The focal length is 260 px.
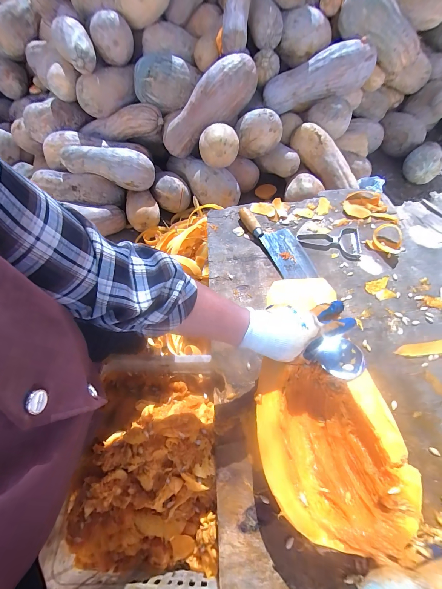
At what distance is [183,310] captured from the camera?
327mm

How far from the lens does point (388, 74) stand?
1.265 m

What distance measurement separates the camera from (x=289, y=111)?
1.226 meters

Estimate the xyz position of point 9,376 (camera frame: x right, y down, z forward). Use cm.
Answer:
(-13.7, 5.4, 16.3)

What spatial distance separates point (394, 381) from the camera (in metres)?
0.453

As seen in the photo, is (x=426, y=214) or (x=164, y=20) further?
(x=164, y=20)

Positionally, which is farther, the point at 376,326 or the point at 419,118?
the point at 419,118

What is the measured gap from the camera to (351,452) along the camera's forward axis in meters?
0.350

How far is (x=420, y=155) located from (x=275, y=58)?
0.787 m

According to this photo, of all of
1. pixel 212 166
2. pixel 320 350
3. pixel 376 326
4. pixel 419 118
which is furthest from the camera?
pixel 419 118

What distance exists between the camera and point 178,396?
1.654 ft

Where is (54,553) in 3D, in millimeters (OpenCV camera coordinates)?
(-259, 406, 382)

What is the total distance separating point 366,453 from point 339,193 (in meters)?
0.666

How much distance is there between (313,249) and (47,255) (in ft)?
1.864

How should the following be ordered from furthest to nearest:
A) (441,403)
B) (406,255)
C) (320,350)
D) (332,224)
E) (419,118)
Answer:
(419,118), (332,224), (406,255), (441,403), (320,350)

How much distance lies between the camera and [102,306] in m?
0.264

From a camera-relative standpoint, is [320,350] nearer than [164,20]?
Yes

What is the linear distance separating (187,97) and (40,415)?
1243 mm

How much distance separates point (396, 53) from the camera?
1175 mm

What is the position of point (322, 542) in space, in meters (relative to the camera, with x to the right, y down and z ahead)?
(0.112, 0.277, 0.280)

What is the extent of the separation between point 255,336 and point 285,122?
1223mm

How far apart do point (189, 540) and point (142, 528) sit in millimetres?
81

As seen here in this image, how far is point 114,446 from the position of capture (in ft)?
1.436
